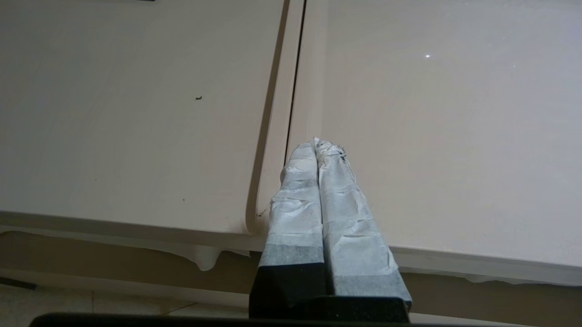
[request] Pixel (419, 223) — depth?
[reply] about 0.223 m
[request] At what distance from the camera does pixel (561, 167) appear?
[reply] about 0.250 m
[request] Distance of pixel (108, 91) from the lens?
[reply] about 0.278 m
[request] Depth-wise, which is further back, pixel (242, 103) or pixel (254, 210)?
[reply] pixel (242, 103)
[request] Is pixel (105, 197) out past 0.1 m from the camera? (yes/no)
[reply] yes
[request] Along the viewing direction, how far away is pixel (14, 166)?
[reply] about 0.234 m
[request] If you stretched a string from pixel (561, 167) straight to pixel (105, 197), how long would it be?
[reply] about 0.378 m
